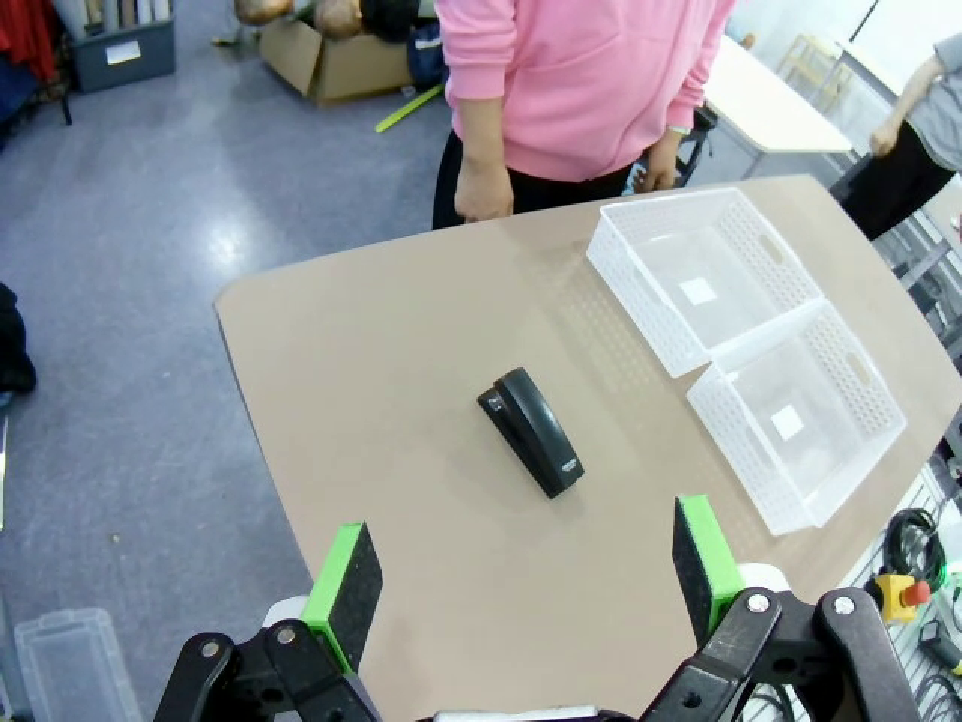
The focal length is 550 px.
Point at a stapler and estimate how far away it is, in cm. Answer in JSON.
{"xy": [531, 430], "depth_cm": 46.6}
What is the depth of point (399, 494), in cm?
45.6
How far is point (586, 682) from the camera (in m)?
0.408
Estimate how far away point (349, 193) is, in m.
1.865
